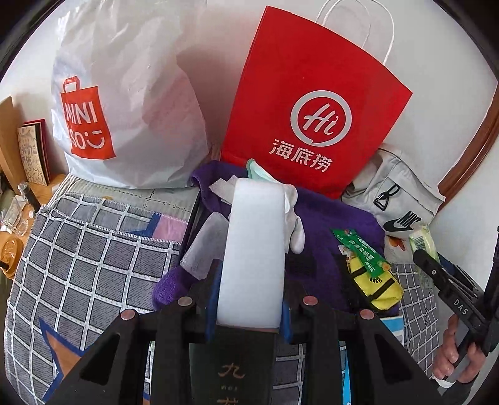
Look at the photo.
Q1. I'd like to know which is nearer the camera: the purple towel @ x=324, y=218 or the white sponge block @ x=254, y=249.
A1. The white sponge block.

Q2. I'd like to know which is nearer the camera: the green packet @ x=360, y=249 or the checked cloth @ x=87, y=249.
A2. The checked cloth.

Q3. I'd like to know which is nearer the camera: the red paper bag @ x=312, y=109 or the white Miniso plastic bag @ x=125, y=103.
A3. The white Miniso plastic bag.

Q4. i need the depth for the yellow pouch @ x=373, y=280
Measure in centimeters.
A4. 24.2 cm.

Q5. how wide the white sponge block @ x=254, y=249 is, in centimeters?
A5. 2.9 cm.

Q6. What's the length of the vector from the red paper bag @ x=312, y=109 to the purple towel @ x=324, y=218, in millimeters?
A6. 191 mm.

